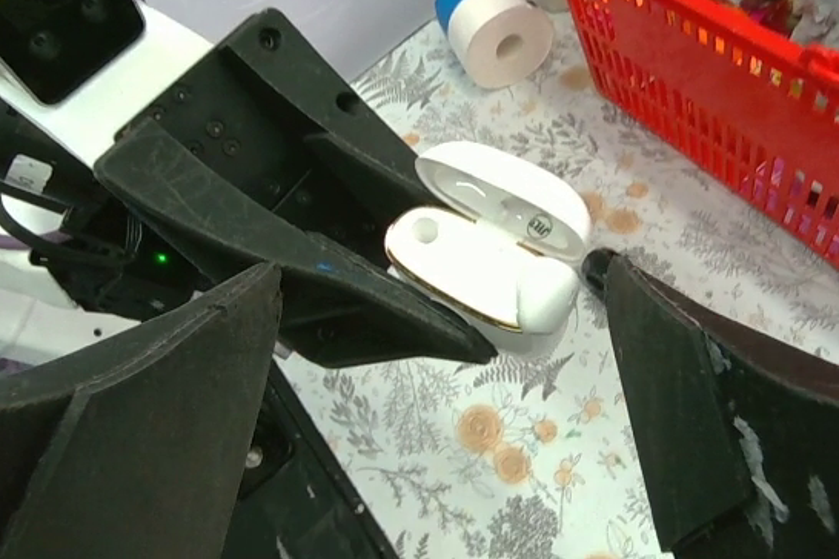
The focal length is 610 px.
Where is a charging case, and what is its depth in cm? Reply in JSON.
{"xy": [515, 214], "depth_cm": 15.8}
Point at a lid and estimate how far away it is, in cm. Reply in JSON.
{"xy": [490, 185], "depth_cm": 15.2}
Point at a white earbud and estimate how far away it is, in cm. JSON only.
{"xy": [546, 283], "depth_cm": 14.7}
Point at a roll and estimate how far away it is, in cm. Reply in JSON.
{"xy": [501, 37], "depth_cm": 67.8}
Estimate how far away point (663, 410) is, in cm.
11.2
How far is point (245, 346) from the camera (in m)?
0.12
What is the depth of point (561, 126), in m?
0.68
